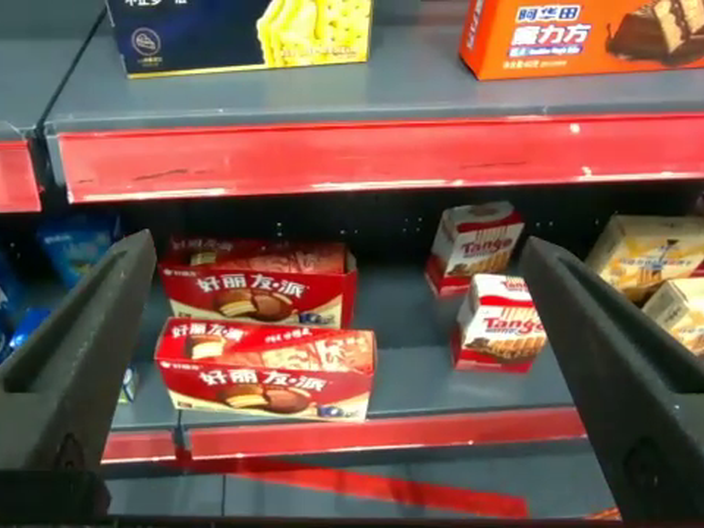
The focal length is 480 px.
Looking through the camera, the point at column 443, row 258 is about twenty-eight inches away.
Looking through the camera, the point at column 295, row 75 is about twelve inches away.
Looking through the camera, the point at column 85, row 399 is about three inches away.
Looking through the camera, the point at column 536, row 341 is about twenty-four inches away.
Looking through the camera, the point at column 506, row 163 is about twelve inches away.
Looking through the camera, the point at column 330, row 311 is about twenty-six inches away.
The point at column 429, row 239 is at a depth of thirty-two inches.
The distance separating the point at column 429, row 239 and the point at column 506, row 163 is roughly twenty inches.
